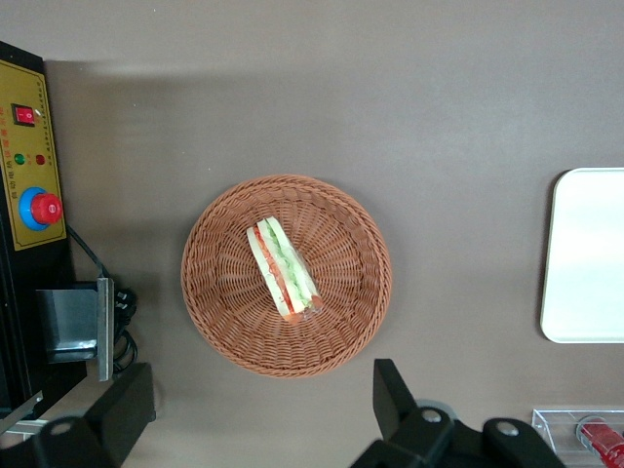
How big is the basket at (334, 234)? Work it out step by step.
Real size ≈ 29.3 cm
Edges: (181, 275), (391, 275)
Size in the image = 391 − 181 = 210 px
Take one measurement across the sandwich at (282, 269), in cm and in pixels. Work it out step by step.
Real size ≈ 5.4 cm
Edges: (264, 278), (303, 261)
Size in the image = √((303 − 264)² + (278 − 261)²) = 43 px
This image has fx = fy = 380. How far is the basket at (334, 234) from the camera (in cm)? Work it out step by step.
Distance = focal length × real size / size in the image = 380 × 29.3 / 210 = 53.0 cm
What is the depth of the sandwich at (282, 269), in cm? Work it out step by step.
Distance = focal length × real size / size in the image = 380 × 5.4 / 43 = 47.7 cm
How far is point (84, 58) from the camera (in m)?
0.536
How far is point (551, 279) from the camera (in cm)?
56.5
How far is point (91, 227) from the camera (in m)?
0.579
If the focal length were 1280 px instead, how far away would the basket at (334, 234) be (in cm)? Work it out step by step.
Distance = focal length × real size / size in the image = 1280 × 29.3 / 210 = 178.6 cm
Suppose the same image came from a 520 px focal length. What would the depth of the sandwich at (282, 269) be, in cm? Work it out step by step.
Distance = focal length × real size / size in the image = 520 × 5.4 / 43 = 65.3 cm
